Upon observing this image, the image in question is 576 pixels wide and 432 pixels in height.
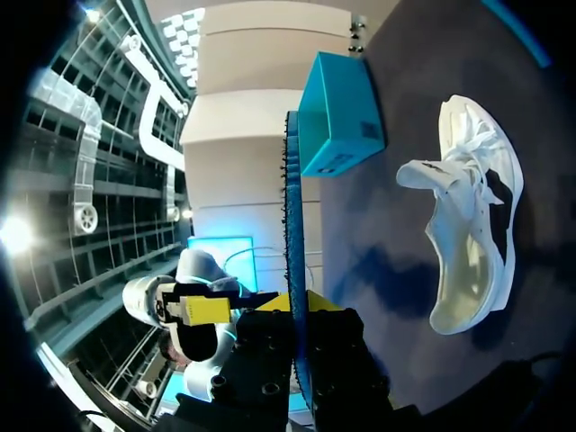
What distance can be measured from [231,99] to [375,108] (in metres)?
1.86

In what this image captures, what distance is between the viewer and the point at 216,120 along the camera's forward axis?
1521 millimetres

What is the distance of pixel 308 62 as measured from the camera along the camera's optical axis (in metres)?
1.58

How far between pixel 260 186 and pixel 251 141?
0.47 metres

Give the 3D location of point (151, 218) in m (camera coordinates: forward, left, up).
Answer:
(5.008, 5.059, 0.113)

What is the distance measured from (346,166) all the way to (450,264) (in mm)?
472

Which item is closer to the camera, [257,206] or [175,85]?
[257,206]

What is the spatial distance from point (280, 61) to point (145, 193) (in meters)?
5.61

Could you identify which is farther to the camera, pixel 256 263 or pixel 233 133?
pixel 256 263

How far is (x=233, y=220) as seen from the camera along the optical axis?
1920 mm

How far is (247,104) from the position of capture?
1630 mm

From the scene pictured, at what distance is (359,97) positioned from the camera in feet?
1.24

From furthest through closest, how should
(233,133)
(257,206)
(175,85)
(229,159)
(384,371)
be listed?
(175,85) > (257,206) > (229,159) > (233,133) > (384,371)

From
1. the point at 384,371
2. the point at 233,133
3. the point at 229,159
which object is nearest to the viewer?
the point at 384,371

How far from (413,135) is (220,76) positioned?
2.16 m

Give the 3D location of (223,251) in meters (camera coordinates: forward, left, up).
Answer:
(1.645, 0.711, -0.278)

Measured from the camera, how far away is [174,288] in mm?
190

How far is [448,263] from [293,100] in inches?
82.58

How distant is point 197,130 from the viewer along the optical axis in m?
1.46

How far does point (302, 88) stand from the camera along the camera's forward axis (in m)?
1.83

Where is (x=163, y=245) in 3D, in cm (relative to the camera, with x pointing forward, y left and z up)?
(571.0, 511.5, -88.4)

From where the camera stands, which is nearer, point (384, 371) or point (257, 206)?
point (384, 371)

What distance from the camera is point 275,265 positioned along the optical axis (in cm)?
208.5
